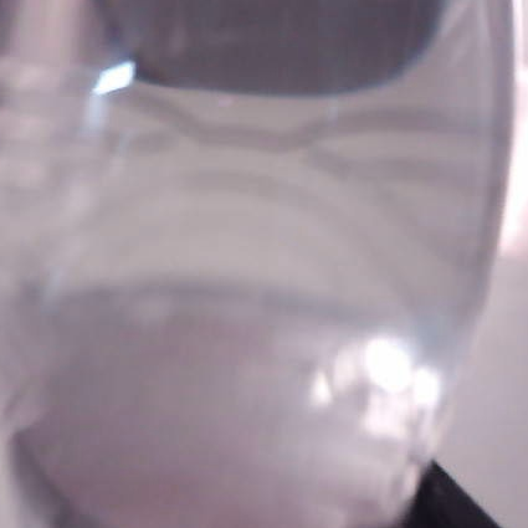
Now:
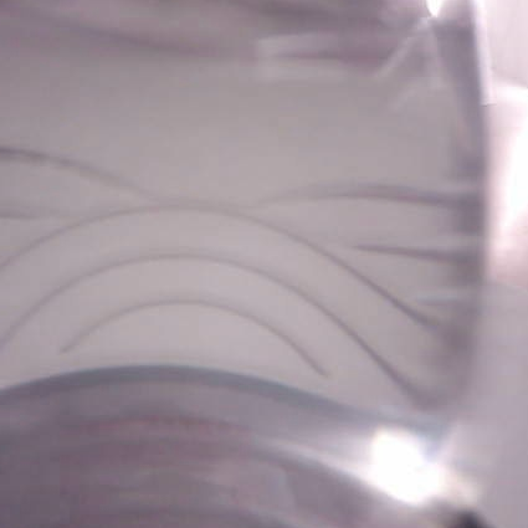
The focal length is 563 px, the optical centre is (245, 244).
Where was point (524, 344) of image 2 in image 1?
out of view
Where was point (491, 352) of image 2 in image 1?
[497, 315]
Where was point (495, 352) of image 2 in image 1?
[501, 315]
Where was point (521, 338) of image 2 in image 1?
[526, 304]
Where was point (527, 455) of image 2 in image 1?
out of view
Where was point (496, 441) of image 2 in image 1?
[500, 394]
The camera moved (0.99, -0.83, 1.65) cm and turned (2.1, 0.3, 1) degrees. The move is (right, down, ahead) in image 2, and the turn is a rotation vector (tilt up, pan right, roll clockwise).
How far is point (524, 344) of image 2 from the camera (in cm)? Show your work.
In image 1: out of view, so can't triangulate
Estimated depth ≈ 32.5 cm
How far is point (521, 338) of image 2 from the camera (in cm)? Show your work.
In image 1: (526, 304)
Lens distortion: small
Without the rotation = (526, 304) rotated by (-2.1, -0.3, -1) degrees = (525, 320)
Shift in y = 320 − 338 = -18 px
Pixels from centre = 320 − 244 = 76 px
Depth = (focal length × move down − pixels from centre × move ahead) / shift = (563 × (-0.83) − 76 × 1.65) / (-18) = (-467.29 − 125.4) / (-18) = -592.69 / (-18) = 32.9 cm
